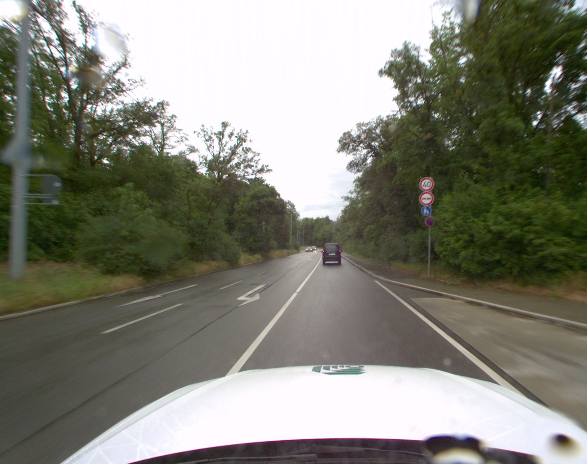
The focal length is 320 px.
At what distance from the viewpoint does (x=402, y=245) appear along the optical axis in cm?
1849

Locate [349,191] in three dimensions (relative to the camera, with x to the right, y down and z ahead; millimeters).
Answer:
(8564, -5877, 47246)

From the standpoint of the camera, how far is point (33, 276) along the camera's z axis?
1070cm

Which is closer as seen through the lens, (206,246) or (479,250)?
(479,250)

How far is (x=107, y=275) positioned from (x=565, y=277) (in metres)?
15.7

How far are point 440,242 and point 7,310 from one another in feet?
42.7

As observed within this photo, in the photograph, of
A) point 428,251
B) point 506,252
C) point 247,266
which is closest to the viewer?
point 506,252

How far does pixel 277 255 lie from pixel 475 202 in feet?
117

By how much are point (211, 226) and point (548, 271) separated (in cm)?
1692

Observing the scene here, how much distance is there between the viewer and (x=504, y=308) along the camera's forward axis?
678cm

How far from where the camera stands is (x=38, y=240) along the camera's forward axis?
18.1 metres

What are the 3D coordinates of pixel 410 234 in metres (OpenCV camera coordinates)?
(7.17, 0.13, 18.65)

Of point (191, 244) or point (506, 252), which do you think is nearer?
point (506, 252)

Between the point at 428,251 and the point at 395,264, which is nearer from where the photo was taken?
the point at 428,251

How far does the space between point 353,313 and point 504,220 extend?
605cm

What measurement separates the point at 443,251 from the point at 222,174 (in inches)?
553

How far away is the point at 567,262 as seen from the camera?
8.41 meters

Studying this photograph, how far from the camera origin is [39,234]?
1829 cm

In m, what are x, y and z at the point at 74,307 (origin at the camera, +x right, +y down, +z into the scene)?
(-5.95, 2.08, 9.62)

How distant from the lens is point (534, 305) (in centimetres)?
672

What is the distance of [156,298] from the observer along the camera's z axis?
10.3 metres

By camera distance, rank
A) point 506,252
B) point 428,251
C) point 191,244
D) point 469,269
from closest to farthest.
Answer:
point 506,252 < point 469,269 < point 428,251 < point 191,244

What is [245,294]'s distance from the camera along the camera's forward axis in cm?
1067
